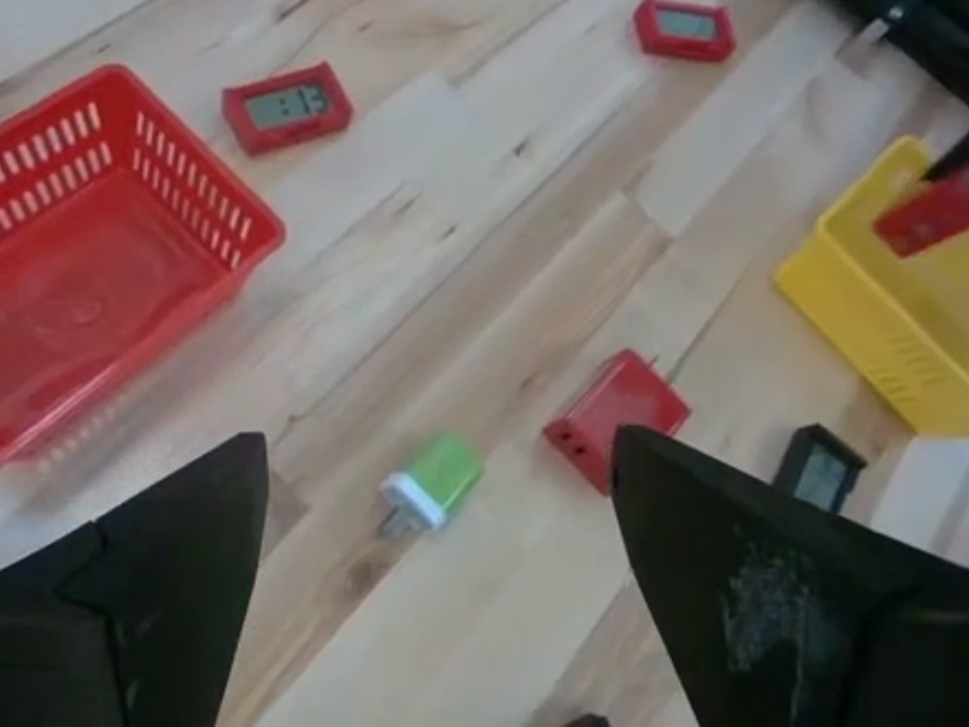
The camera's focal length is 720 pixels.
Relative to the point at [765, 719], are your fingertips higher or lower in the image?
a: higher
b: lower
a
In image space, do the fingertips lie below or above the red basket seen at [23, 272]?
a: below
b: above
a
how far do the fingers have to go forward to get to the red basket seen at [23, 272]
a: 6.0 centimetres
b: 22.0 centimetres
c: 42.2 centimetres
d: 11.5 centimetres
b
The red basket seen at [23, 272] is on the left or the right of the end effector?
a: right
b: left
b
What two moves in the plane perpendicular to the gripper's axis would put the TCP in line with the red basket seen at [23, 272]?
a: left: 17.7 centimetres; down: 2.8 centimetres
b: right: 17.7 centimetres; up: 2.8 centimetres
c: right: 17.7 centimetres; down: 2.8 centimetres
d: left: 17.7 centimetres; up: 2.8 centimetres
a
